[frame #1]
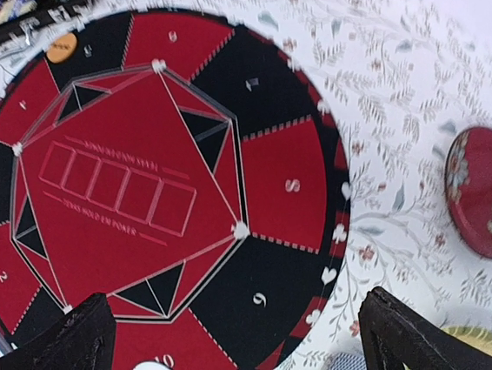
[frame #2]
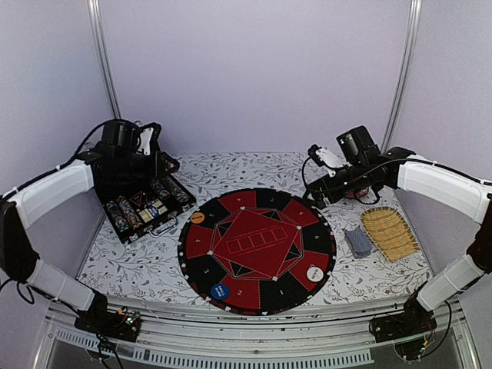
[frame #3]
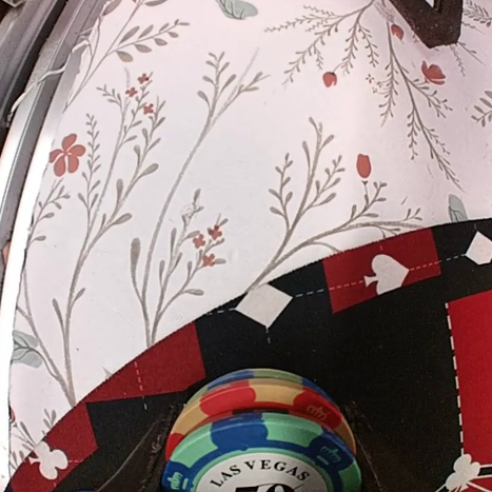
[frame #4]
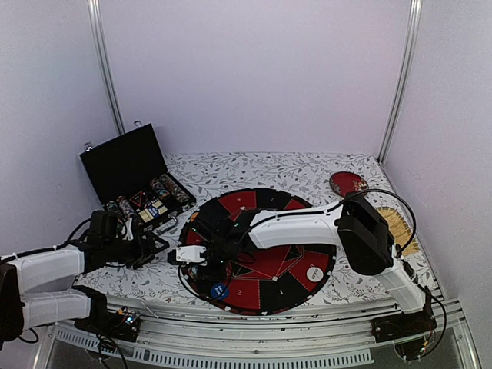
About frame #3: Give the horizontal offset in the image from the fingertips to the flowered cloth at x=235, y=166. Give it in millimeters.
8 to the left
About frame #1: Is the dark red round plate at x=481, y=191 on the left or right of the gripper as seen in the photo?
right
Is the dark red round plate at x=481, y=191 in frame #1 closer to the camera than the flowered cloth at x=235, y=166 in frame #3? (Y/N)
N.
